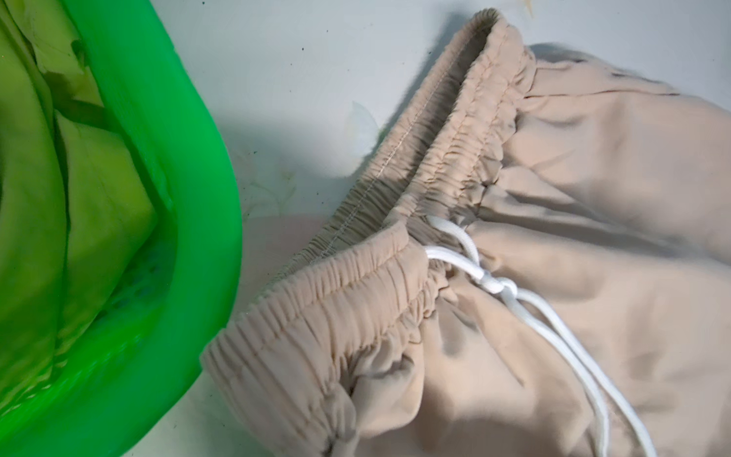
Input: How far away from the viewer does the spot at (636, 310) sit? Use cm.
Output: 21.4 centimeters
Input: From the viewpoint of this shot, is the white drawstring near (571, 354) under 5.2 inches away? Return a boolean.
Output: false
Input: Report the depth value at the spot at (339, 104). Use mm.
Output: 213 millimeters
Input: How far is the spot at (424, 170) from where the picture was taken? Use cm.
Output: 20.3 centimeters
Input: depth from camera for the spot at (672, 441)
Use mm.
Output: 213 millimeters
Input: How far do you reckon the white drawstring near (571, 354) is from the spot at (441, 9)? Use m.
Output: 0.217 meters
